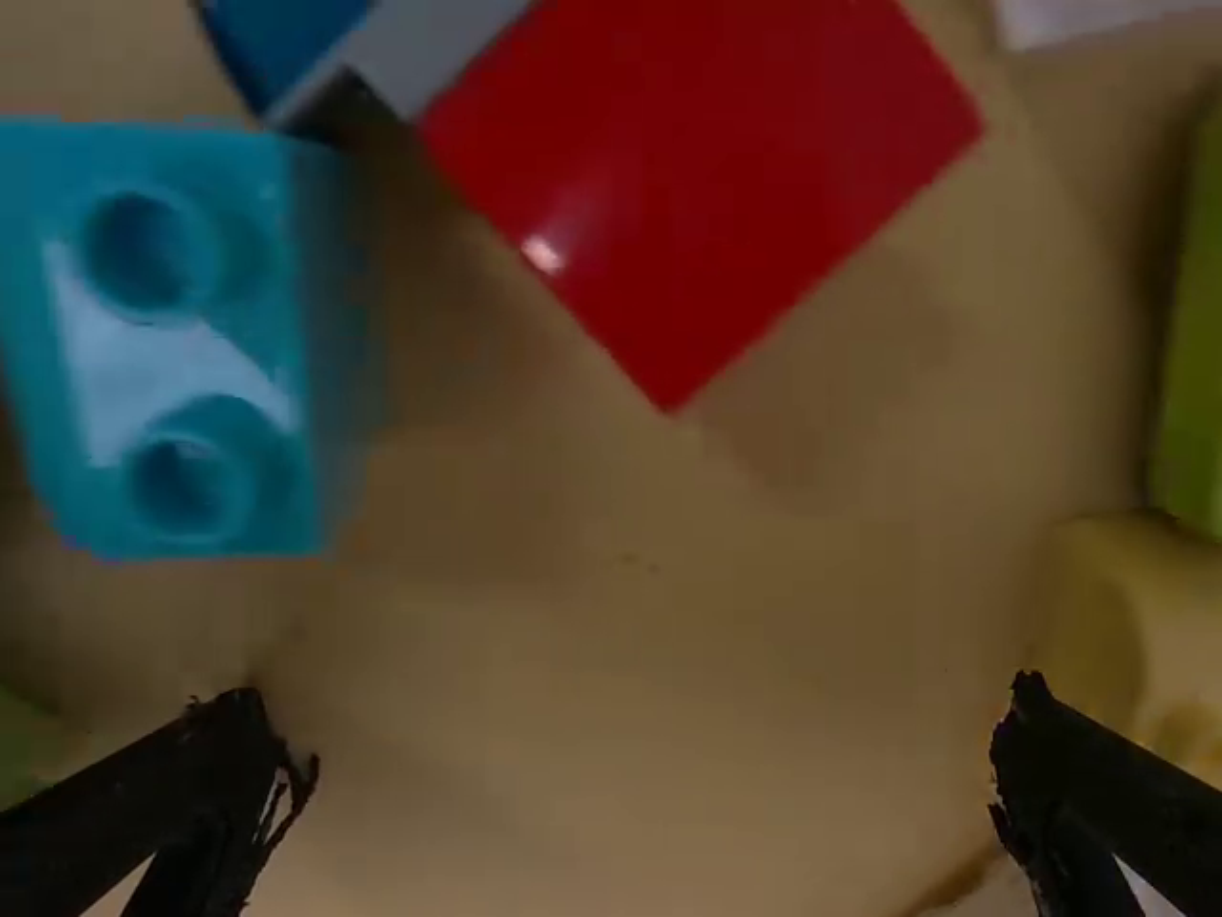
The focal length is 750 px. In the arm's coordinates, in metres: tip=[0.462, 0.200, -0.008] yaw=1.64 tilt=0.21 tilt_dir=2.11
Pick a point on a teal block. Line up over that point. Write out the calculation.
Teal block: pixel (182, 344)
Going straight down, the gripper lands at: (618, 690)
Error right in the picture: about -0.037 m
Error up in the picture: about 0.055 m
Picture right, in the arm's axes = (cos(yaw), sin(yaw)) = (cos(1.64), sin(1.64)) = (-0.069, 0.998)
Picture up, in the arm's axes = (-sin(yaw), cos(yaw)) = (-0.998, -0.069)
Move = error right * picture right + error up * picture up = -0.037 * (-0.069, 0.998) + 0.055 * (-0.998, -0.069) = (-0.052, -0.041) m
Target = tip + move = (0.462, 0.200) + (-0.052, -0.041) = (0.410, 0.159) m
Length of the move = sqrt((-0.052)^2 + (-0.041)^2) = 0.066 m
Lined up already (within 0.02 m)? 0.066 >= 0.02, so no
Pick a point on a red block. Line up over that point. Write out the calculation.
Red block: pixel (707, 165)
Going straight down, the gripper lands at: (618, 690)
Error right in the picture: about 0.003 m
Error up in the picture: about 0.067 m
Picture right, in the arm's axes = (cos(yaw), sin(yaw)) = (cos(1.64), sin(1.64)) = (-0.069, 0.998)
Picture up, in the arm's axes = (-sin(yaw), cos(yaw)) = (-0.998, -0.069)
Move = error right * picture right + error up * picture up = 0.003 * (-0.069, 0.998) + 0.067 * (-0.998, -0.069) = (-0.067, -0.002) m
Target = tip + move = (0.462, 0.200) + (-0.067, -0.002) = (0.395, 0.198) m
Length of the move = sqrt((-0.067)^2 + (-0.002)^2) = 0.067 m
Lined up already (within 0.02 m)? 0.067 >= 0.02, so no
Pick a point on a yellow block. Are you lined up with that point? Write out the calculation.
Yellow block: pixel (1129, 640)
Going straight down, the gripper lands at: (618, 690)
Error right in the picture: about 0.066 m
Error up in the picture: about 0.009 m
Picture right, in the arm's axes = (cos(yaw), sin(yaw)) = (cos(1.64), sin(1.64)) = (-0.069, 0.998)
Picture up, in the arm's axes = (-sin(yaw), cos(yaw)) = (-0.998, -0.069)
Move = error right * picture right + error up * picture up = 0.066 * (-0.069, 0.998) + 0.009 * (-0.998, -0.069) = (-0.014, 0.065) m
Target = tip + move = (0.462, 0.200) + (-0.014, 0.065) = (0.448, 0.265) m
Length of the move = sqrt((-0.014)^2 + 0.065^2) = 0.066 m
Lined up (within 0.02 m)? 0.066 >= 0.02, so no
